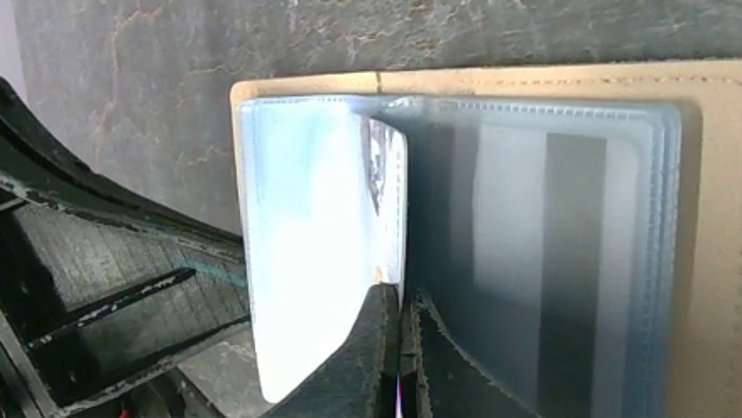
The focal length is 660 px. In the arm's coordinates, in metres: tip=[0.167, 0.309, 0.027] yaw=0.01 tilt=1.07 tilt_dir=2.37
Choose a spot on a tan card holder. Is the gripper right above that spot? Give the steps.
Tan card holder: pixel (725, 379)
Spot straight below the gripper: (444, 291)
Gap right in the picture: about 0.067 m
Gap up in the picture: about 0.002 m
Picture right, in the arm's axes = (cos(yaw), sin(yaw)) = (cos(0.01), sin(0.01)) = (1.000, 0.010)
Picture up, in the arm's axes = (-sin(yaw), cos(yaw)) = (-0.010, 1.000)
Move = gap right * picture right + gap up * picture up = 0.067 * (1.000, 0.010) + 0.002 * (-0.010, 1.000) = (0.067, 0.003) m
New position = tip + move = (0.167, 0.309) + (0.067, 0.003) = (0.234, 0.312) m
Length of the move = sqrt(0.067^2 + 0.003^2) = 0.067 m
Lined up (within 0.02 m)? 0.067 >= 0.02, so no
